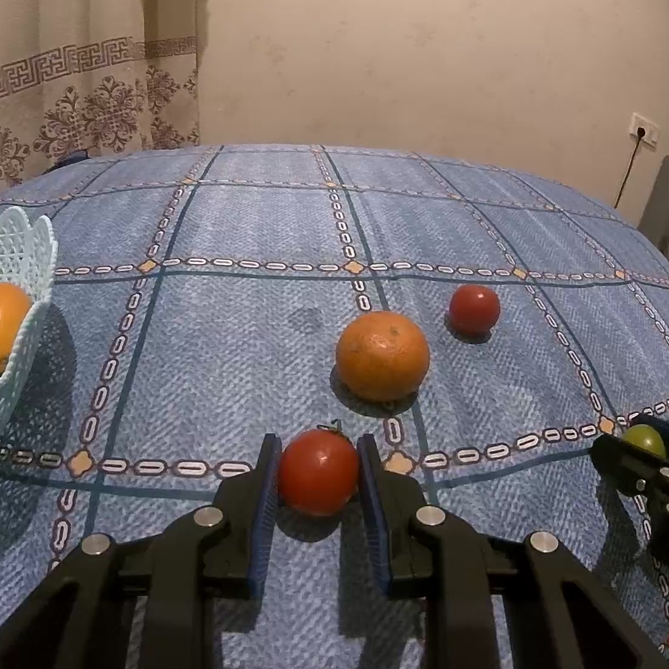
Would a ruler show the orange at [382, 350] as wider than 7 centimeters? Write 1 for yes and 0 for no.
0

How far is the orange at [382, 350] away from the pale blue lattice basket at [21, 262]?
20.1 centimeters.

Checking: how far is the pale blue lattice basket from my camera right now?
16.0 centimeters.

